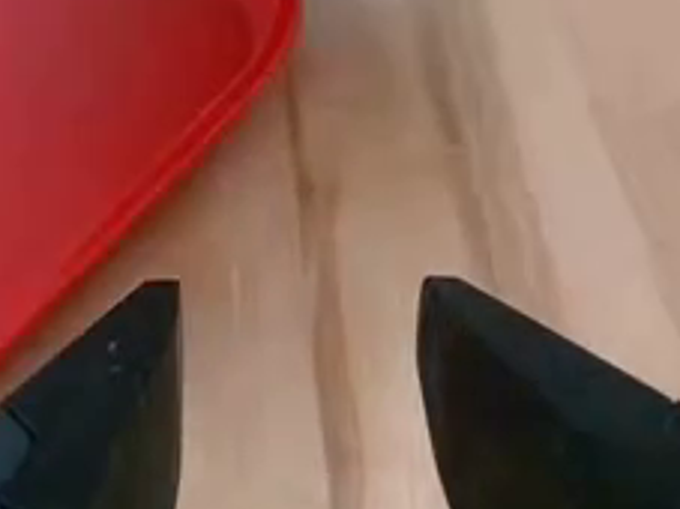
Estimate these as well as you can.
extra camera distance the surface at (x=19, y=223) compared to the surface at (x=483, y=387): 246 millimeters
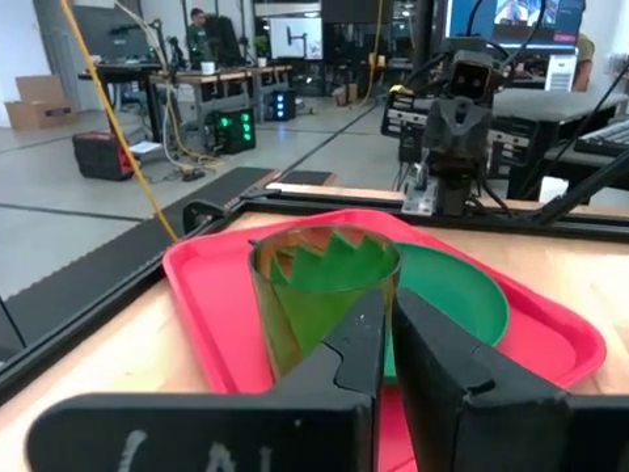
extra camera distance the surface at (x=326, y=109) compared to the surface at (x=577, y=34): 5077 millimeters
